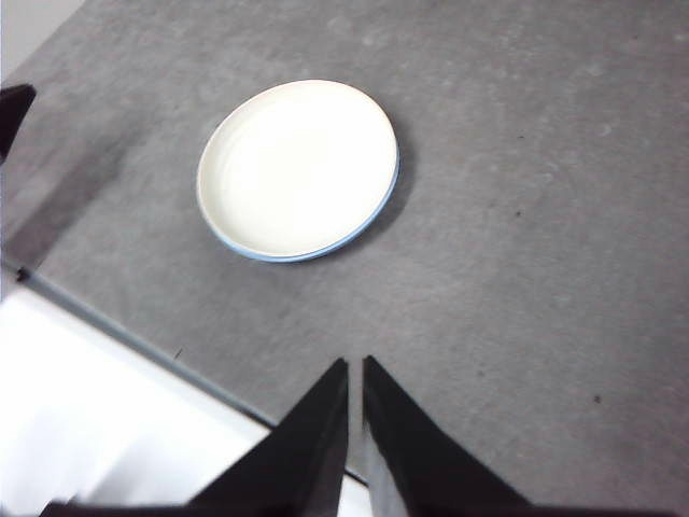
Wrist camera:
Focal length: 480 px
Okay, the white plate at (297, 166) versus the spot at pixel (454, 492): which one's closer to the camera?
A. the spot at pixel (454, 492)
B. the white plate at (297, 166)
A
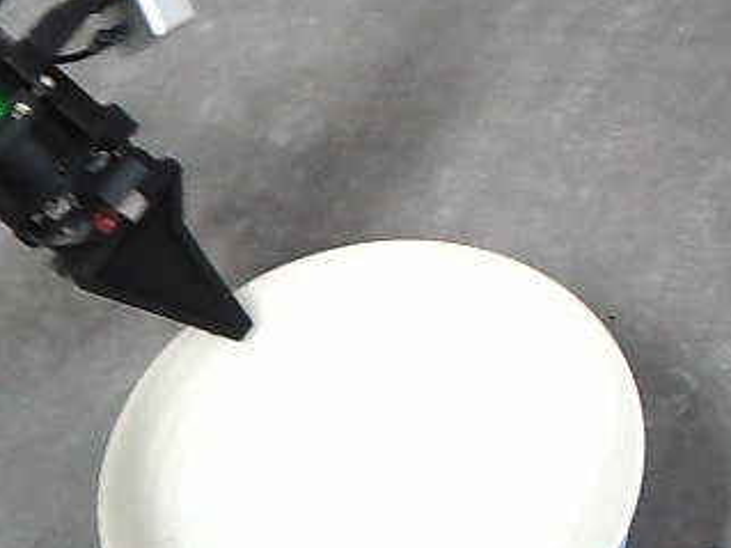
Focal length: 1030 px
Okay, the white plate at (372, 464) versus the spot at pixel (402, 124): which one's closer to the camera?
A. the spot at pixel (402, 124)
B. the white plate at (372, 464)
B
